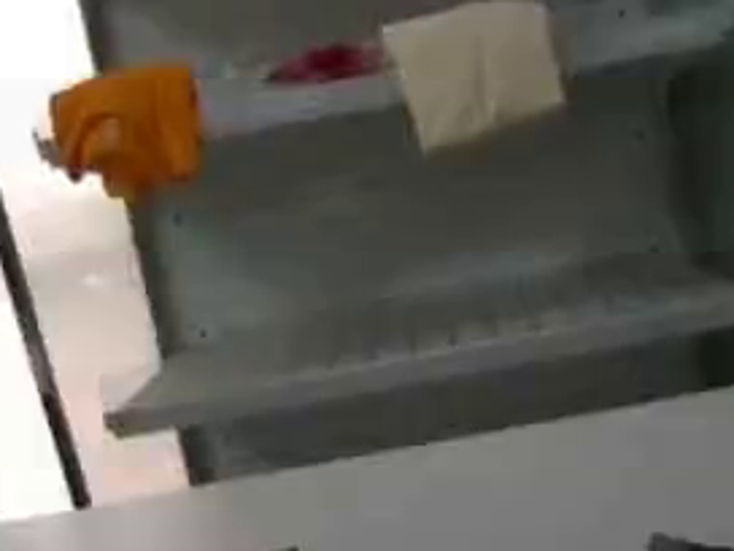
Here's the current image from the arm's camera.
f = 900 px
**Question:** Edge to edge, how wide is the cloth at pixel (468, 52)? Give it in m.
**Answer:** Roughly 0.193 m.

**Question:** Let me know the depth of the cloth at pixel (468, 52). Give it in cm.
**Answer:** The depth is 112.0 cm.

